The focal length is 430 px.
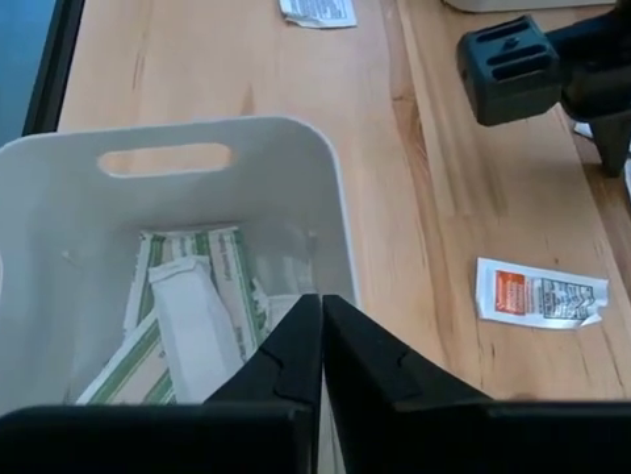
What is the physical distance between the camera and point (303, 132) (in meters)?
0.173

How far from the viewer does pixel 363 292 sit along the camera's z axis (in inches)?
8.77

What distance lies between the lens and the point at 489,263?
23.0 cm

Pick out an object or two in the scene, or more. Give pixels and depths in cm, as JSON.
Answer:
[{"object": "orange-printed packet", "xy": [540, 292], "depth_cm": 22.5}]

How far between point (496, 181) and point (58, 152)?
0.738ft

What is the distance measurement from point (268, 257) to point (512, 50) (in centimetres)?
14.8

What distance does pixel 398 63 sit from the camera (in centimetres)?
28.3

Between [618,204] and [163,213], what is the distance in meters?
0.248

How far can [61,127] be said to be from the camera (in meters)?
0.257

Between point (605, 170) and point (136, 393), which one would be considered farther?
point (605, 170)

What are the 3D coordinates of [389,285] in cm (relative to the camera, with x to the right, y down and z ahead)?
(3.8, 2.5, 22.5)

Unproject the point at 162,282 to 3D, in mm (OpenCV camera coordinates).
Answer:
(-79, 23, 213)

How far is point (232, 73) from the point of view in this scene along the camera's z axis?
277 millimetres

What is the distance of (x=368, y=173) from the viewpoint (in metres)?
0.250

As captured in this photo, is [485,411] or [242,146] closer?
[485,411]

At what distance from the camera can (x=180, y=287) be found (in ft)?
0.697

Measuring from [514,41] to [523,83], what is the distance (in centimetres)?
2.2
